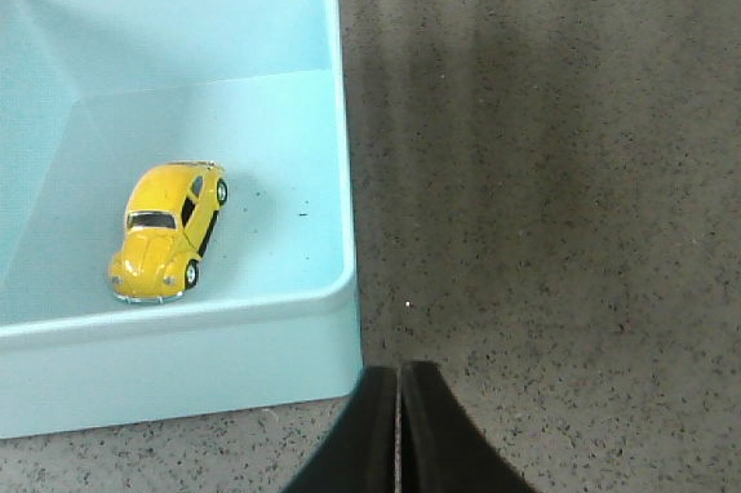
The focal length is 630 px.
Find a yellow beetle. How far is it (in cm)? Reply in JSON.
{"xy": [173, 207], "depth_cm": 36.9}
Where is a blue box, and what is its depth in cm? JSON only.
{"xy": [138, 66], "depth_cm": 49.4}
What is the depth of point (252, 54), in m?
0.50
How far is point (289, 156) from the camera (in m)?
0.45
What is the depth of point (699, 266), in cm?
36.6
